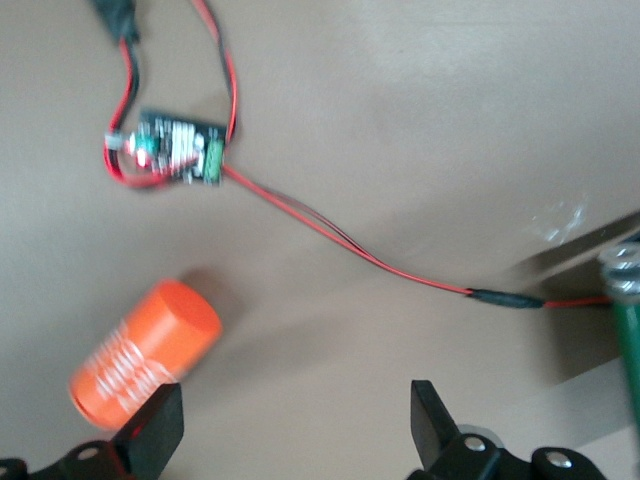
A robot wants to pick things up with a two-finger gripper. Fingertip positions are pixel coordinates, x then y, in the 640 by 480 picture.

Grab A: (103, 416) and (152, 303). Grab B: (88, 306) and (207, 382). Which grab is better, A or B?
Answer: B

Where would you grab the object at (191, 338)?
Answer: [[106, 313], [192, 374]]

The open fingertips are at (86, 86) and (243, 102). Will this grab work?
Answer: No

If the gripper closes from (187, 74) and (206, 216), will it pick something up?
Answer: Yes

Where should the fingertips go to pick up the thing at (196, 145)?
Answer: [[92, 154], [244, 158]]

